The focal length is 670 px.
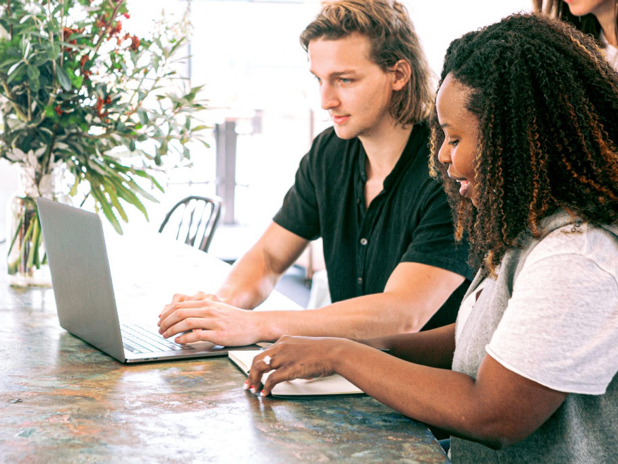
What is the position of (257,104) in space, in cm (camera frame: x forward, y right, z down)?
(468, -36, -89)

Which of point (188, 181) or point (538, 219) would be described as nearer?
point (538, 219)

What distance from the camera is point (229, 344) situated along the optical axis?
109cm

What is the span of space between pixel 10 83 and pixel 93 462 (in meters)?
1.07

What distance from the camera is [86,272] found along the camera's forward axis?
1.09 metres

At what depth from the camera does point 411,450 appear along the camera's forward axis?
2.45ft

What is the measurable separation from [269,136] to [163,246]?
3.81m

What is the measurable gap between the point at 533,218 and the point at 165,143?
3.25ft

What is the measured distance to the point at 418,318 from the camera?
1294 millimetres

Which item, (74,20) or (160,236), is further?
(160,236)

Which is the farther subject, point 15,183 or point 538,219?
point 15,183

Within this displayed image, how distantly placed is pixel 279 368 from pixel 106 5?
1.04m

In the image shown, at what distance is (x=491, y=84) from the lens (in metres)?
0.84

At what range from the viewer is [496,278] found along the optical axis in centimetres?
90

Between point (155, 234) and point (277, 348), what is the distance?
1.60 metres

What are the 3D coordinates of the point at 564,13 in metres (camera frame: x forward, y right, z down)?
(1.55, 0.59, -0.50)

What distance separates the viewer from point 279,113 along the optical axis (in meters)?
5.50

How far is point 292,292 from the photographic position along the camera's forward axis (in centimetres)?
435

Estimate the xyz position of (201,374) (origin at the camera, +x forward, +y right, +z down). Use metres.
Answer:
(0.98, -0.16, 0.21)

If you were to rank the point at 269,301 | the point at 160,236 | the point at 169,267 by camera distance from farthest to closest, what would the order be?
the point at 160,236, the point at 169,267, the point at 269,301

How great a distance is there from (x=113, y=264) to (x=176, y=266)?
0.18 metres

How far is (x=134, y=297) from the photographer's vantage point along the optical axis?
1.46 meters

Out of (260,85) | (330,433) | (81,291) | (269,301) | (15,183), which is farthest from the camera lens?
(260,85)
